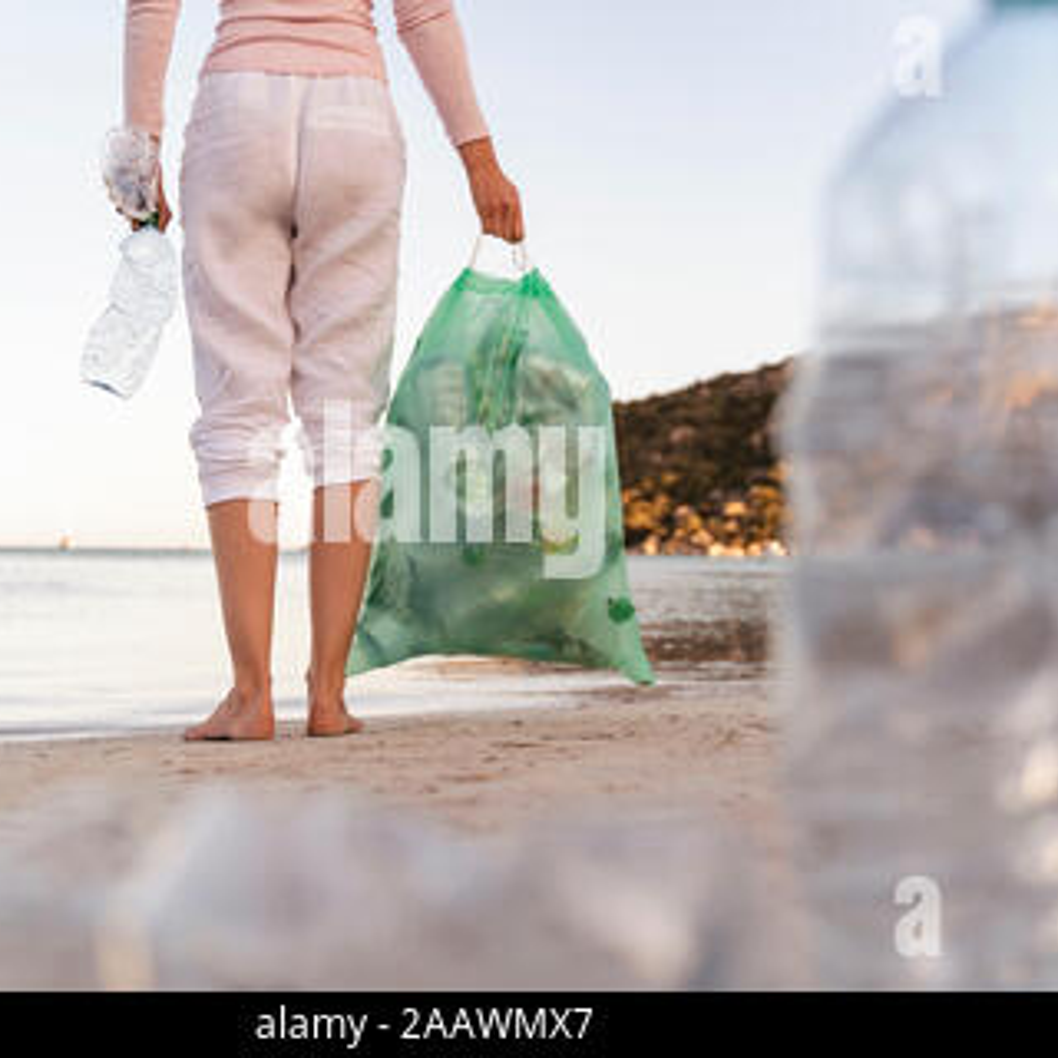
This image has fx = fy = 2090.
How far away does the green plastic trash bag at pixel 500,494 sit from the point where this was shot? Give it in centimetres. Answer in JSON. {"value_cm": 333.2}
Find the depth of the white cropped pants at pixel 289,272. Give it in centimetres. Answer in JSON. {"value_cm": 298.7}
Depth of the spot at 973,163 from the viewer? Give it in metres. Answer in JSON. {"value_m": 1.909}
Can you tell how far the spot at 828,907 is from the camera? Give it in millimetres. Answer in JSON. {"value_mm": 1873}
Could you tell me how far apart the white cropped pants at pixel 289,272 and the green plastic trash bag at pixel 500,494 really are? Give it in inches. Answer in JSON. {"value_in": 22.1}
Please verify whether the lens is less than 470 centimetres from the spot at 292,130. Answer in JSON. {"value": true}
